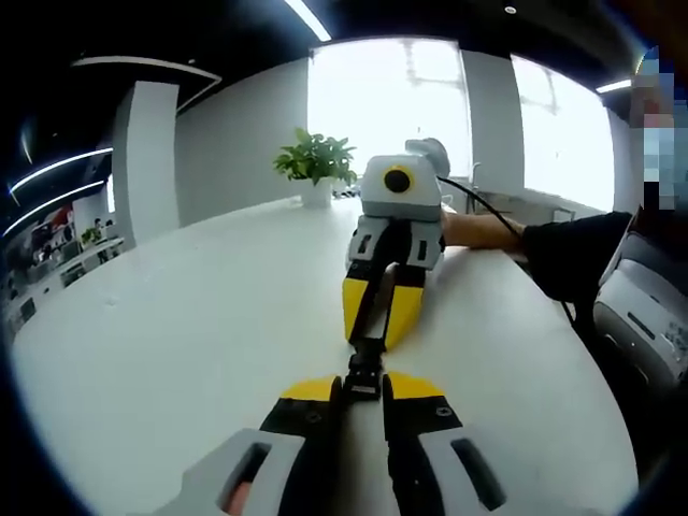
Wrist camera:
[request] the white tabletop seen at column 183, row 324 further than 30 cm from cam
Options: No | Yes
[reply] No
[request] Can you tell how far pixel column 318, row 333 is from the camera?
Options: 18 cm | 34 cm
[reply] 18 cm
[request] Depth reading at the buckle seen at column 366, row 363?
Options: 37 cm | 13 cm | 7 cm | 22 cm
[reply] 13 cm
[request] How far is the potted plant seen at column 316, row 162 from the white tabletop seen at column 183, row 324?
Options: 131 cm | 201 cm | 86 cm
[reply] 86 cm
[request] Tell me the distance from the viewpoint to the potted plant seen at column 316, row 162.
Options: 46 cm | 88 cm | 13 cm | 24 cm
[reply] 88 cm
[request] If you measured from the camera, would pixel column 214, row 300 or pixel column 219, row 181 be closer?
Options: pixel column 214, row 300 | pixel column 219, row 181
[reply] pixel column 214, row 300
[request] Estimate the camera's range to pixel column 438, row 89.
Options: 45 cm | 170 cm | 88 cm
[reply] 170 cm
